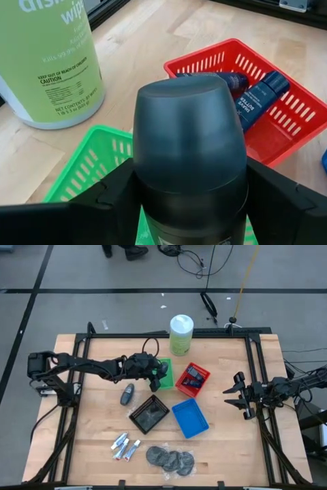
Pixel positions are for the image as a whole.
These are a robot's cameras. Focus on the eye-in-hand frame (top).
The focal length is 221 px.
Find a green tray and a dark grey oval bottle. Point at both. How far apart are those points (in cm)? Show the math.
Green tray: pixel (85, 169), depth ≈ 19.0 cm
Dark grey oval bottle: pixel (189, 122), depth ≈ 7.2 cm
Gap in the image plane ≈ 9.0 cm
Depth gap = 19.0 − 7.2 = 11.8 cm
Total distance = √(gap in the image plane² + depth gap²) = √(9.0² + 11.8²) = 14.8 cm
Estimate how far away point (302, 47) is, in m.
0.413
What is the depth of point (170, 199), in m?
0.076
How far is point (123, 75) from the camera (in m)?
0.333
